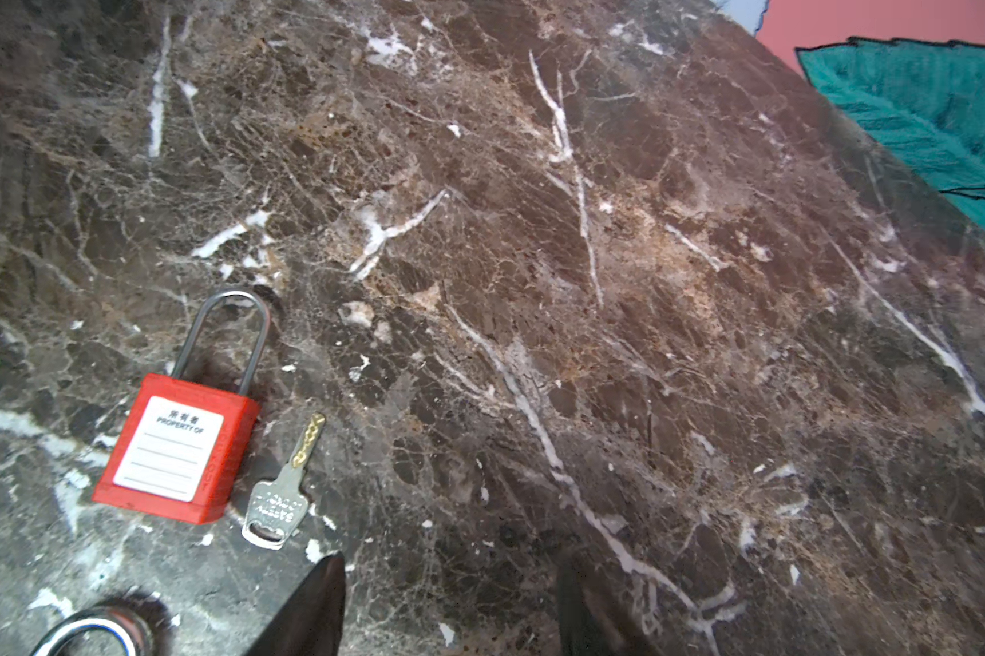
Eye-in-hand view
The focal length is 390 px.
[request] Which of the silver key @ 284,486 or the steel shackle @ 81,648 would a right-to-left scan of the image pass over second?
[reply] the steel shackle
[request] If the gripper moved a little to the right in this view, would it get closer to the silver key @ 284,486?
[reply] no
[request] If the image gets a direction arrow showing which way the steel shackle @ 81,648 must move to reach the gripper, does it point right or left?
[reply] right
